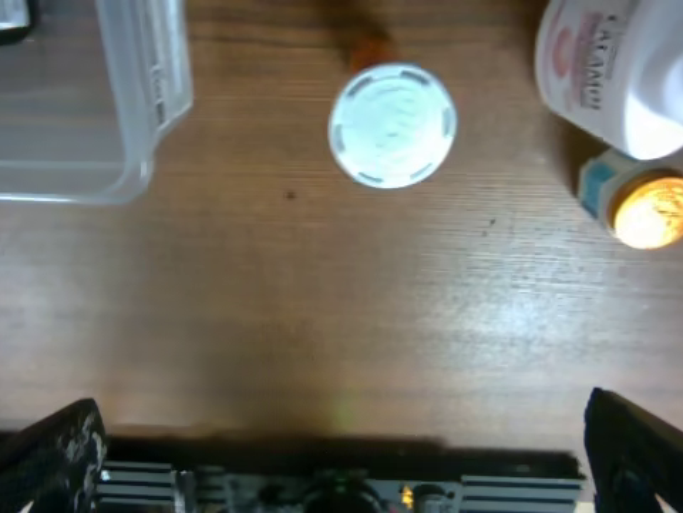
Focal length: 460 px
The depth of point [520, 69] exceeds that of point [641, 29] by 8.8 cm.
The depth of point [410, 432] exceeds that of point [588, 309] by 6.6 cm.
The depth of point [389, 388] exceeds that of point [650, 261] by 6.2 cm.
